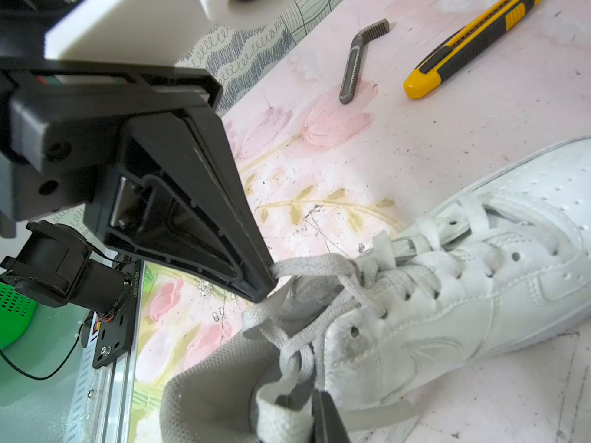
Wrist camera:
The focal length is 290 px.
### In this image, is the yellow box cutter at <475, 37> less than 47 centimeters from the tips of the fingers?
yes

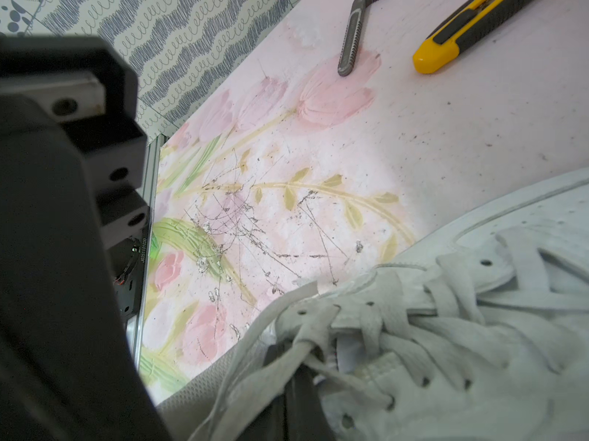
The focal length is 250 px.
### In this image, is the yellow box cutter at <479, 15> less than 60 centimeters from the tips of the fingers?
yes

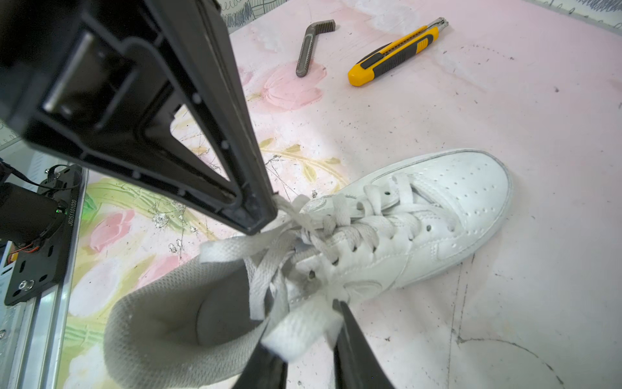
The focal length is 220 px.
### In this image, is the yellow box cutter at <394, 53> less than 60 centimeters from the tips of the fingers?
yes

